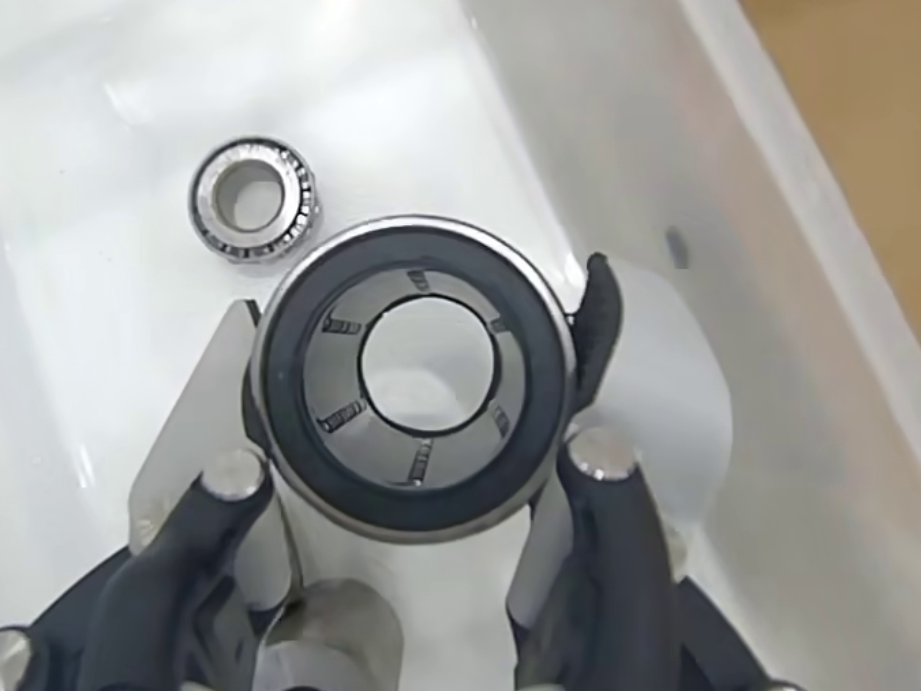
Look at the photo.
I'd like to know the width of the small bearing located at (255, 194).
~3.7 cm
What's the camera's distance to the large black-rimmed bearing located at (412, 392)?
~18.4 cm
